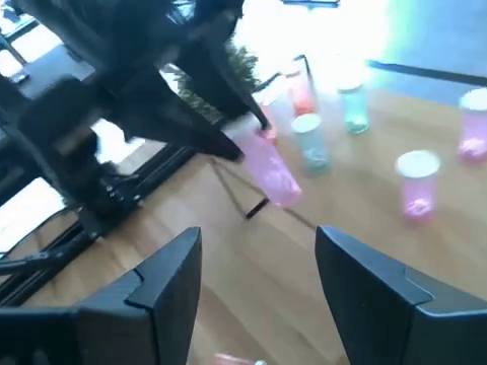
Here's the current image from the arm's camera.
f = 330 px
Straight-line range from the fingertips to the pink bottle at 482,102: 246 mm.
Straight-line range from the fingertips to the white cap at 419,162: 184 mm.
